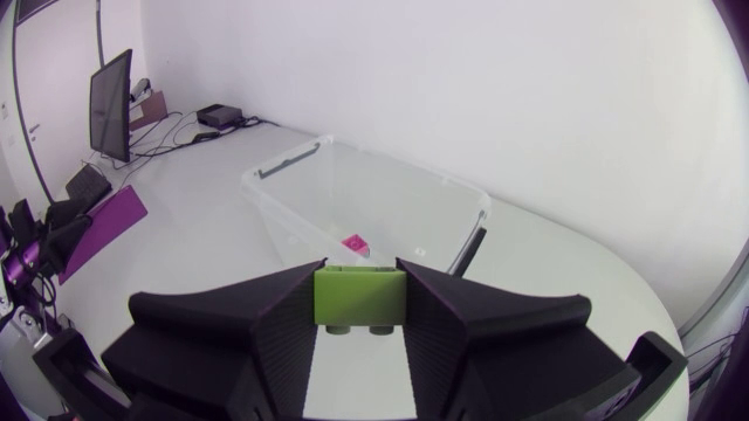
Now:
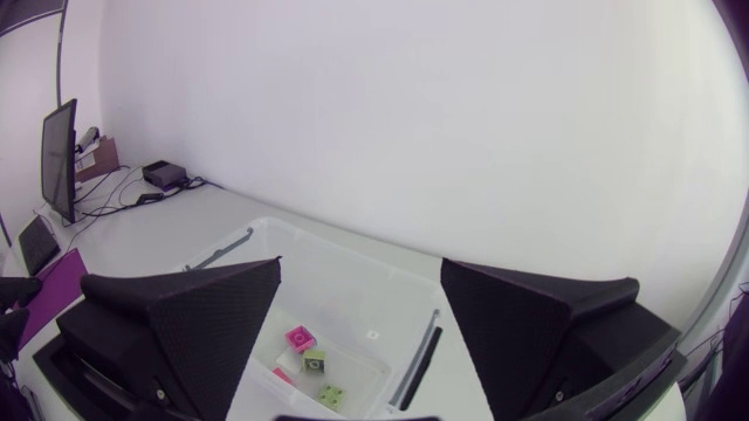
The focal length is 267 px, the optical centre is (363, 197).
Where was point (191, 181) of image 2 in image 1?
[247, 120]
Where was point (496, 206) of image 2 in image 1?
[538, 148]
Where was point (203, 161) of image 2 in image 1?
[258, 103]
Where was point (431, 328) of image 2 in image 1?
[475, 228]
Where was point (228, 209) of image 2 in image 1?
[285, 143]
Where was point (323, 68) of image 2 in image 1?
[380, 13]
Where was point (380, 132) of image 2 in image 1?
[434, 72]
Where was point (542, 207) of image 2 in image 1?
[579, 155]
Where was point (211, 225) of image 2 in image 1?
[268, 156]
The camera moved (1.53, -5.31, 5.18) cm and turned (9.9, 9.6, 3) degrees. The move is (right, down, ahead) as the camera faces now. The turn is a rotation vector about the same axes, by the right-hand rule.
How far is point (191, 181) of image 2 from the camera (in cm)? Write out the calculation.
Same point in image 1: (247, 120)
Lens distortion: too large to triangulate
Estimated depth ≈ 84.4 cm
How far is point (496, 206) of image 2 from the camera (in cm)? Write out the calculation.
Same point in image 1: (538, 148)
Lens distortion: too large to triangulate
Estimated depth ≈ 50.9 cm
